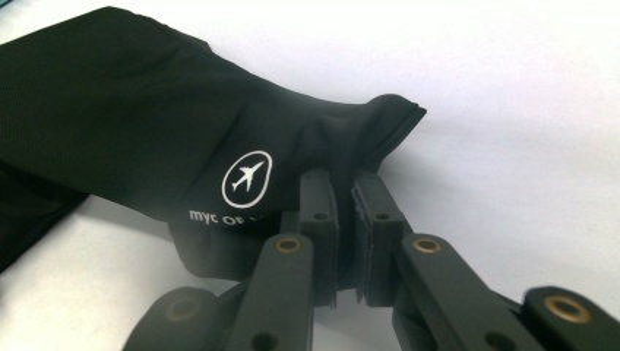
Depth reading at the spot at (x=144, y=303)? It's 13.0 centimeters away.
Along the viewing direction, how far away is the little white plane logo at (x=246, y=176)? 12.5 centimeters.
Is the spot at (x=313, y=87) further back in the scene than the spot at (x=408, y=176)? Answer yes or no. Yes
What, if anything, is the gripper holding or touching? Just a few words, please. A dark piece of fabric
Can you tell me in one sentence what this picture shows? A dark two-fingered gripper pinches a black piece of fabric printed with a white airplane logo and some lettering, on a white surface.
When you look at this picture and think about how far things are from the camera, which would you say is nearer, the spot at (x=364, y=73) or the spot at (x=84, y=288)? Closer: the spot at (x=84, y=288)
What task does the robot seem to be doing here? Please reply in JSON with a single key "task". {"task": "grasping or handling a piece of fabric"}
